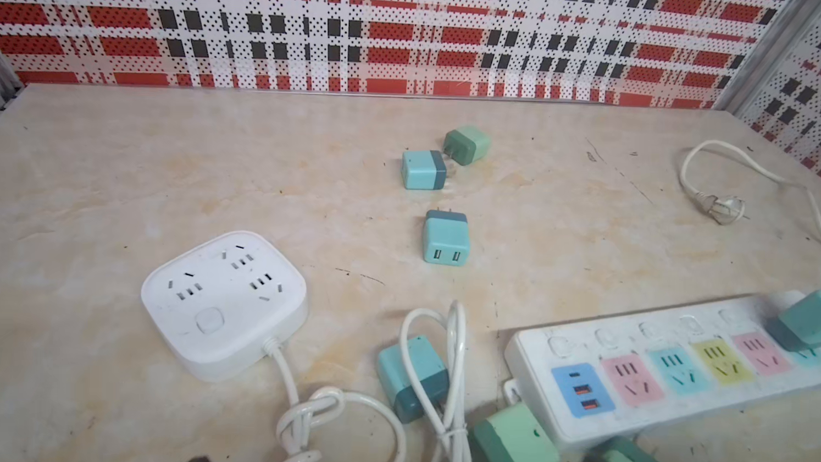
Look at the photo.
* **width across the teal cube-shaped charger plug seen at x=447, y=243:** 4 centimeters
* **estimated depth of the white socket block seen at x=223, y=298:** 27 centimeters
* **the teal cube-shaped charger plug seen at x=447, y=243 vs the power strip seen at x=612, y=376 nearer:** the power strip
